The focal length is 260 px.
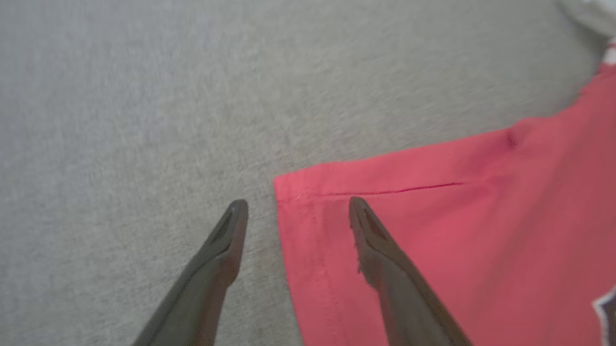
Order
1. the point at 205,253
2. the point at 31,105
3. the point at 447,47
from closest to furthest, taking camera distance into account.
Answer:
1. the point at 205,253
2. the point at 31,105
3. the point at 447,47

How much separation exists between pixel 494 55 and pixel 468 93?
4.3 centimetres

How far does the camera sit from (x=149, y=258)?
0.108m

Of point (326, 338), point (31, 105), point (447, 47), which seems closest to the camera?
point (326, 338)

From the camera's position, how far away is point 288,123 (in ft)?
0.453

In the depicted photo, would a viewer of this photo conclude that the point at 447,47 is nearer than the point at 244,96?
No

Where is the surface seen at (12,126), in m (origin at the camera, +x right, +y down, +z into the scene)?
(-0.150, -0.024, 0.121)

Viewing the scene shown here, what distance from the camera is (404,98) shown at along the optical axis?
0.153 meters

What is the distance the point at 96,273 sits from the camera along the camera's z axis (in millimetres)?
103

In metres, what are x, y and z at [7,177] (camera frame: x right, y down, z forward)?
(-0.142, 0.002, 0.112)

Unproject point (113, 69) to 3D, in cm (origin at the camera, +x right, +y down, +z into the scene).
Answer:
(-10.6, -5.7, 13.9)

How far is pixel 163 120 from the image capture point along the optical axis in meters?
0.131

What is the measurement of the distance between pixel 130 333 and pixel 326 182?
10.5 centimetres

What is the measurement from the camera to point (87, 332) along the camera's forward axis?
0.313ft

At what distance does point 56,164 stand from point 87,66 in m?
0.059

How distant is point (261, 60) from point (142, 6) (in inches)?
3.45

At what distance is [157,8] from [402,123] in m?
0.165

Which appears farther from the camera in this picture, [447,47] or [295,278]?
[447,47]

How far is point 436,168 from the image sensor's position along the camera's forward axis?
13.7 centimetres

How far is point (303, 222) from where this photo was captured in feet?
0.394

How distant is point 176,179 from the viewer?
12.1 centimetres

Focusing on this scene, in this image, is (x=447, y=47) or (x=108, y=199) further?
(x=447, y=47)

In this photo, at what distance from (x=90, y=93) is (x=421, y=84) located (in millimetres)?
184
